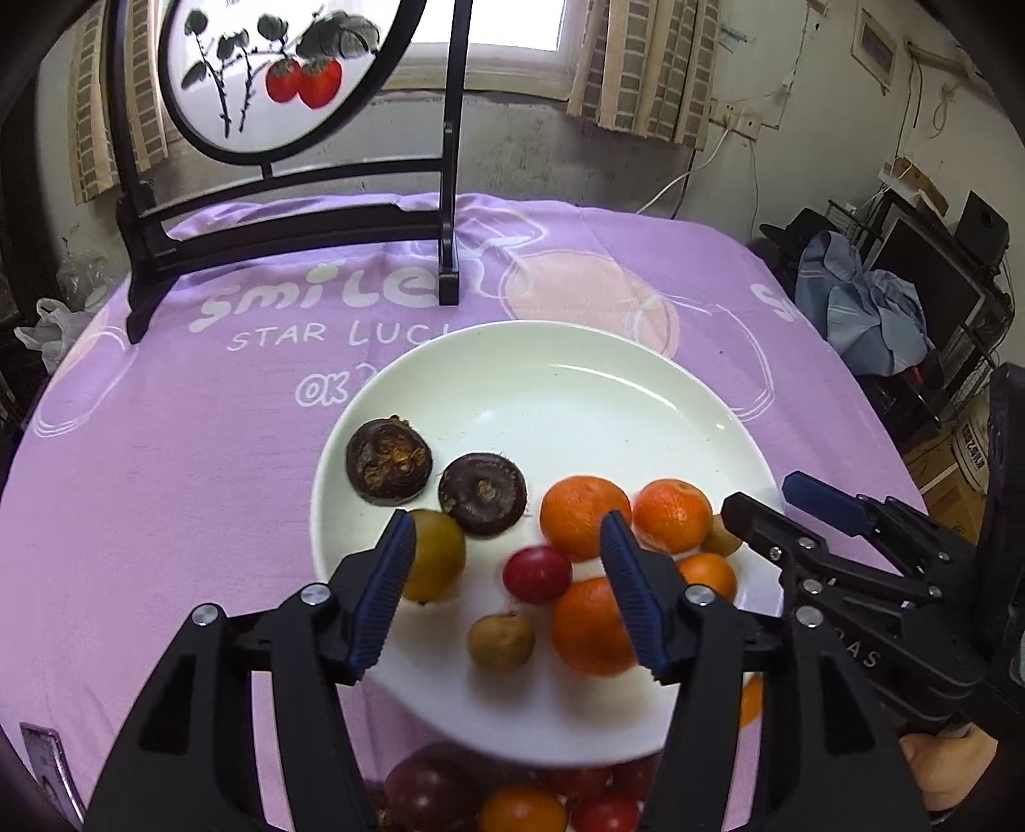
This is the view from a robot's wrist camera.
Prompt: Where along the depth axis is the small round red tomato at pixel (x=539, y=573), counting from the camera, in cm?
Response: 15.8 cm

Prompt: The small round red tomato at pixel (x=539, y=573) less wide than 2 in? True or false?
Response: True

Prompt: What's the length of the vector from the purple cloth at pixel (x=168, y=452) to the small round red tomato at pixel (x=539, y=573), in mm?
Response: 253 mm

